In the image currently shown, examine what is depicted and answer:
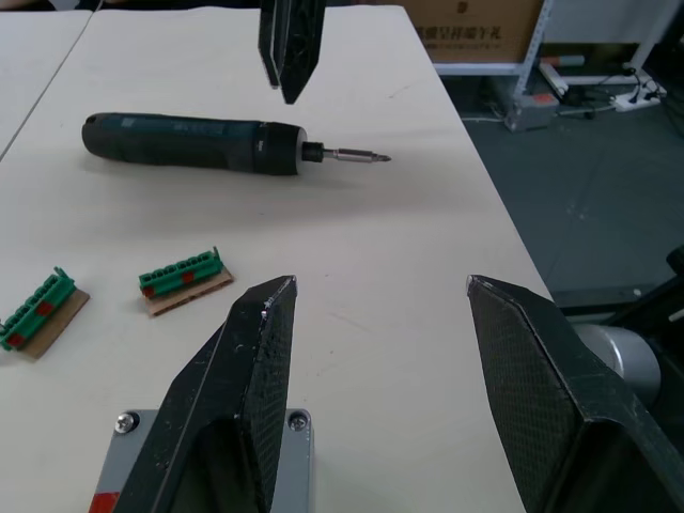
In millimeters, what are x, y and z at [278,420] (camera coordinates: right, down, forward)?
(-12, 30, 76)

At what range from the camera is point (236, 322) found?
7.3 centimetres

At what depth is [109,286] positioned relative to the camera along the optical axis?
10.16 inches

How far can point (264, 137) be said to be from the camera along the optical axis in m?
0.297

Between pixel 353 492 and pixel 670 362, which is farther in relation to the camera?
pixel 670 362

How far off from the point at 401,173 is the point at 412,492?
225 mm

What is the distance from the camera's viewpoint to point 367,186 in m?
0.320

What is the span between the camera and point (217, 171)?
0.329 m

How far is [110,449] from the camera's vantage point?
148 mm

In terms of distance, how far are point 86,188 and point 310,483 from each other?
0.282 metres

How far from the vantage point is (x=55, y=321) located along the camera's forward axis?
0.237 m

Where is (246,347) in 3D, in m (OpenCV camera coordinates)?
(-0.015, 0.015, 0.067)

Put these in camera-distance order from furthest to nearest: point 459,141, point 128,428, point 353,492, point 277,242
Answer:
point 459,141 > point 277,242 > point 353,492 > point 128,428

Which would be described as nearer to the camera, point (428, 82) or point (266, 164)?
point (266, 164)

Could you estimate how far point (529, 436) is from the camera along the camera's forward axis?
6.8 cm

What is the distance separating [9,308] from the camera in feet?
0.810

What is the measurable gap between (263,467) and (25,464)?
0.647 feet

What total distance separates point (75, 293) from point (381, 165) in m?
0.231

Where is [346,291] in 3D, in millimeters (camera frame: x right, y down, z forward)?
(3, 21, 259)

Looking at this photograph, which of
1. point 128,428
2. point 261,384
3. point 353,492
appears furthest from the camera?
point 353,492

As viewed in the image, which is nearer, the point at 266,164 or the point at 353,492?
the point at 353,492

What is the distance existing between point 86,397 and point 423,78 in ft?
1.330
